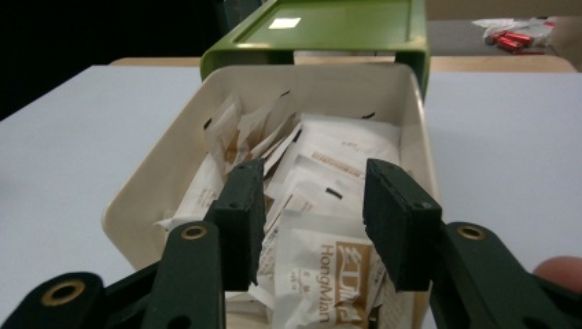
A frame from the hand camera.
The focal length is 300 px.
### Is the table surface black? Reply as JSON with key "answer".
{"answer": "no"}

### Is the spot at (x=179, y=188) further away from the camera than the spot at (x=358, y=117)? (Y/N)
N

### Depth reading at the spot at (x=446, y=54) in cm?
180.7 cm

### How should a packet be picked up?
Pinch it gently by an edge.

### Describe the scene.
A black two-jawed gripper reaches toward an off-white bin filled with small white packets, some with brown printing. The bin sits on a pale table with a green container just behind it. In the background at the upper right are some red items with clear plastic.

### the depth at the spot at (x=519, y=195) in cm?
23.9 cm

### In terms of distance to the camera, which is greater: the spot at (x=99, y=206) or the green box seen at (x=330, y=26)?
the spot at (x=99, y=206)

